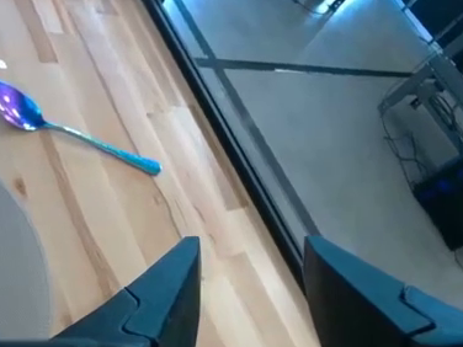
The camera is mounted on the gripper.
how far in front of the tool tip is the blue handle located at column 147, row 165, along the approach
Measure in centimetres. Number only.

36.2

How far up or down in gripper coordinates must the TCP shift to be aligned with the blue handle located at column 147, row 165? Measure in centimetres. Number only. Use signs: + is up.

-8.7

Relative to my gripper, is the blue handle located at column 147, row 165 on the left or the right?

left

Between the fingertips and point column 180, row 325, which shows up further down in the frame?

point column 180, row 325

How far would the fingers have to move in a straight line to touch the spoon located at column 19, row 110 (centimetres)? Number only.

38.9

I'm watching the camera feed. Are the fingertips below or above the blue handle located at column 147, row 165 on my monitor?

below

